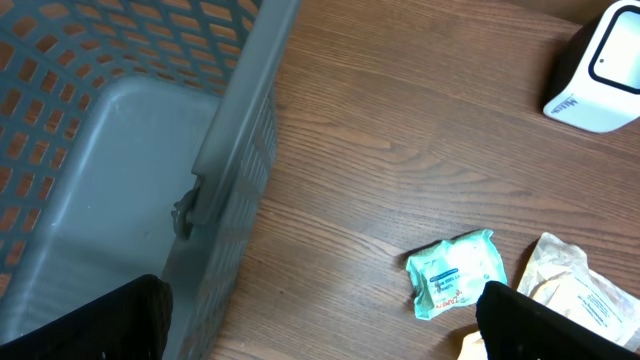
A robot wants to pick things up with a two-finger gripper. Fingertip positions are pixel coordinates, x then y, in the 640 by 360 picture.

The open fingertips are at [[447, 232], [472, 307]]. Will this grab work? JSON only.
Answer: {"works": true}

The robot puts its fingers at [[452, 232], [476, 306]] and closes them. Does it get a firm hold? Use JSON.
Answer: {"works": true}

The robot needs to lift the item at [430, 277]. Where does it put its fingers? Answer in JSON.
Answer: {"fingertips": [[439, 234], [462, 310]]}

